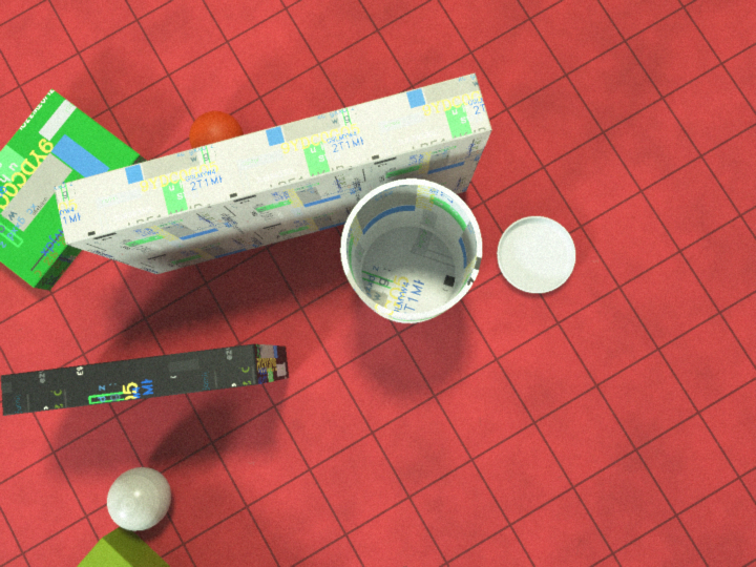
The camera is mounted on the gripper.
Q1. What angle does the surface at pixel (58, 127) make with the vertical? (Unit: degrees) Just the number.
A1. 90

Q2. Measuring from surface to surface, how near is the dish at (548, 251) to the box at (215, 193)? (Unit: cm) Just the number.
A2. 4.2

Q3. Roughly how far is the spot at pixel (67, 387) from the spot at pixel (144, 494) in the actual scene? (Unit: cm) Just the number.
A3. 10.7

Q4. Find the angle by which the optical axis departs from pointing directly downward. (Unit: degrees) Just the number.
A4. 6

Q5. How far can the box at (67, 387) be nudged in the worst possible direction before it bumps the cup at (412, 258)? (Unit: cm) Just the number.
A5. 6.6

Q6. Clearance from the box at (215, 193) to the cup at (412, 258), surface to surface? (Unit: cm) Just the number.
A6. 0.8

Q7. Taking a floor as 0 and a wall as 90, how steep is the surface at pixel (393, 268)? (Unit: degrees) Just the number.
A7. 0

